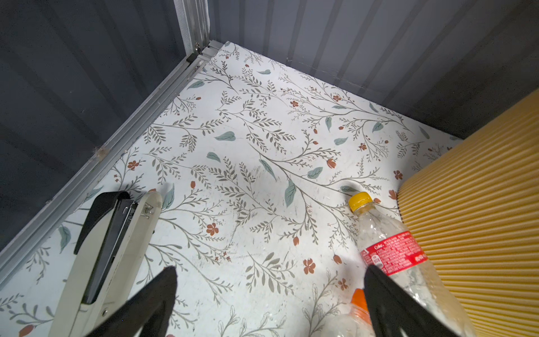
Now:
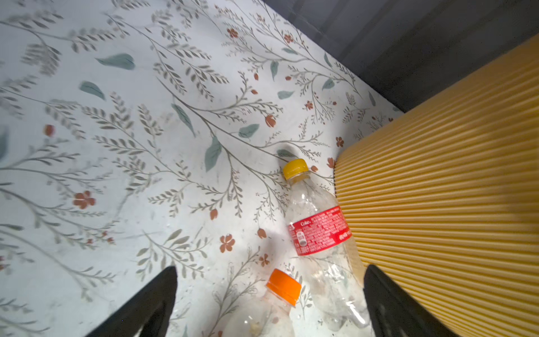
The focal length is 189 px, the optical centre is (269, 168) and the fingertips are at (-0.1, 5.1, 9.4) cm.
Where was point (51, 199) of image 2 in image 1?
[195, 228]
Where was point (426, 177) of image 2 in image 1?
[494, 196]
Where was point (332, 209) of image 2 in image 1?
[402, 233]
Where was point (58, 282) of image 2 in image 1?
[200, 286]
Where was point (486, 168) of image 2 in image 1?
out of view
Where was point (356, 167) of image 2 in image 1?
[419, 195]
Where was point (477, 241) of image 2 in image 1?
out of view
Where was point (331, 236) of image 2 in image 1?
[406, 257]
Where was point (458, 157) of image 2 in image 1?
[520, 175]
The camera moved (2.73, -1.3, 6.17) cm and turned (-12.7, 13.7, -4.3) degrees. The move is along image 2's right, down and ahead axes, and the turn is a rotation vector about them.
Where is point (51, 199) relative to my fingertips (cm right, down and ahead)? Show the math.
In image 1: (195, 228)
Lens distortion: small
With the camera's turn undone = (195, 228) rotated by (12.7, -13.7, 4.3) degrees = (138, 181)
Shift in x = 138 - 51 = 87 px
Pixels from centre = 138 - 269 = -131 px
Depth = (focal length * move right - pixels from centre * move ahead) / shift = (189 * 2.73 - (-131) * 6.17) / 87 = (515.97 - (-808.27)) / 87 = 1324.24 / 87 = 15.2 cm
Right of the camera: about -17.6 cm
Down from the camera: about 2.3 cm
Offset = (right, down, depth) - fingertips = (-17.6, 2.3, 15.2) - (-0.1, 5.1, 9.4) = (-17.5, -2.8, 5.8) cm
If I closed now, would that point be between the fingertips? no
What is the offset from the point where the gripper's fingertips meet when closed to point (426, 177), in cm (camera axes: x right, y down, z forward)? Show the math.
In image 1: (494, 196)
Lens distortion: small, but non-square pixels can throw off triangulation
Depth by eye: about 15.7 cm
Right of the camera: about 13.0 cm
Down from the camera: about 0.6 cm
Offset = (right, down, depth) - fingertips = (13.0, 0.6, 15.7) - (-0.1, 5.1, 9.4) = (13.1, -4.5, 6.3) cm
If I closed now, would that point be between the fingertips? no
